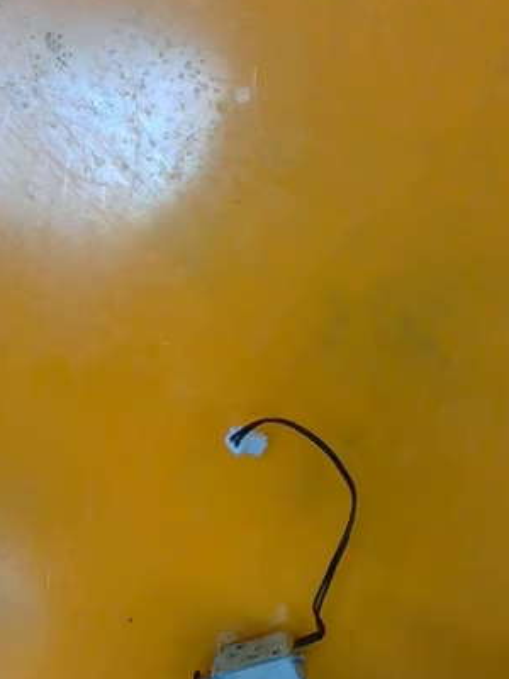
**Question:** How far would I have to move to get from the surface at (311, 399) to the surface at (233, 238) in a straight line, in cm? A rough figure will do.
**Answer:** Approx. 4 centimetres

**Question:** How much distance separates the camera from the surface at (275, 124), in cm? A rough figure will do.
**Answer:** Approx. 15 centimetres

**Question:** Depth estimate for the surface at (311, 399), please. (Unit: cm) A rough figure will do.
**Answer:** Approx. 16 centimetres

